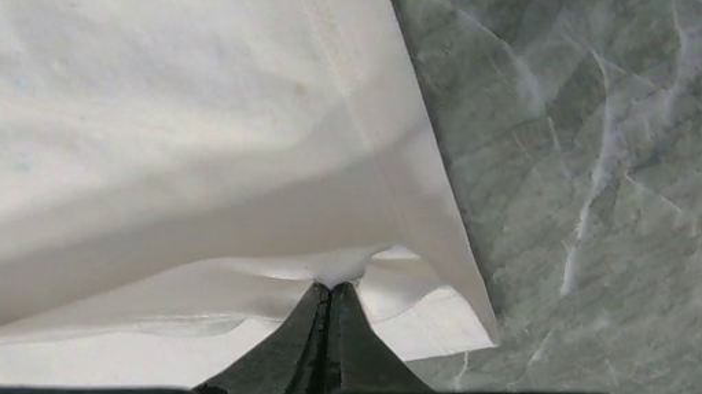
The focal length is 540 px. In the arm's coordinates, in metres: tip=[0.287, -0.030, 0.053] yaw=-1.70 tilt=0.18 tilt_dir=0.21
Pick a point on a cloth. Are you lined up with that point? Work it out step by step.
Cloth: pixel (165, 113)
Where the gripper would land: (344, 201)
Gap right in the picture ≈ -0.053 m
Gap up in the picture ≈ 0.032 m
Picture right, in the arm's axes = (cos(yaw), sin(yaw)) = (cos(-1.70), sin(-1.70)) = (-0.129, -0.992)
Picture up, in the arm's axes = (-sin(yaw), cos(yaw)) = (0.992, -0.129)
Move = gap right × picture right + gap up × picture up = -0.053 × (-0.129, -0.992) + 0.032 × (0.992, -0.129) = (0.039, 0.048) m
Target = tip + move = (0.287, -0.030) + (0.039, 0.048) = (0.326, 0.018) m
Length of the move = √(0.039² + 0.048²) = 0.062 m
Lined up (within 0.02 m)? 0.062 ≥ 0.02, so no
